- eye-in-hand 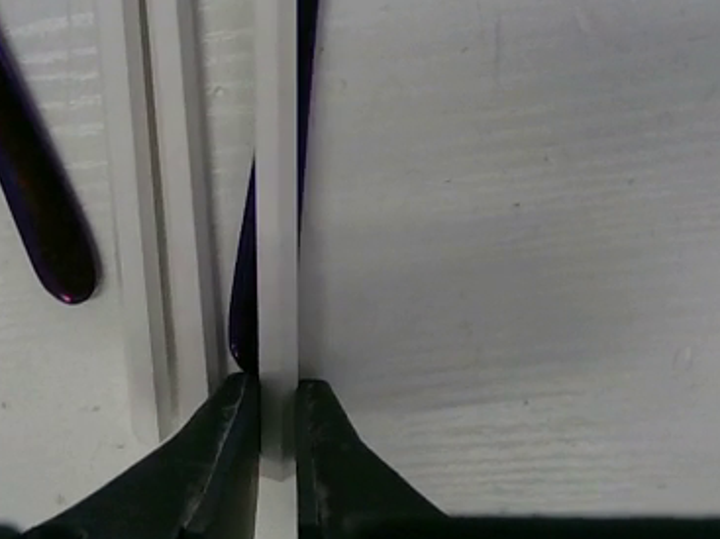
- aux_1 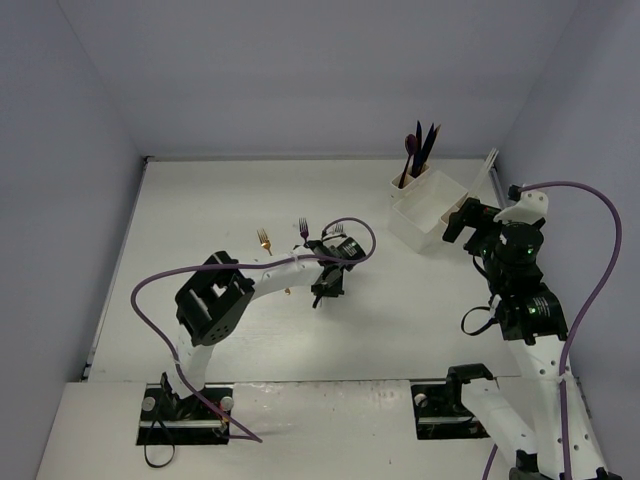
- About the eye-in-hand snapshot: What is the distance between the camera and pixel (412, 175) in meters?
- About 0.131m
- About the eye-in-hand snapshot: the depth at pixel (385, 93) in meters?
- About 0.125m
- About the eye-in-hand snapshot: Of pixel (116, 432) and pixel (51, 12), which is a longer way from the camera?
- Pixel (116, 432)
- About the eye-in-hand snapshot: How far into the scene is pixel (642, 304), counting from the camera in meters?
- About 0.143m
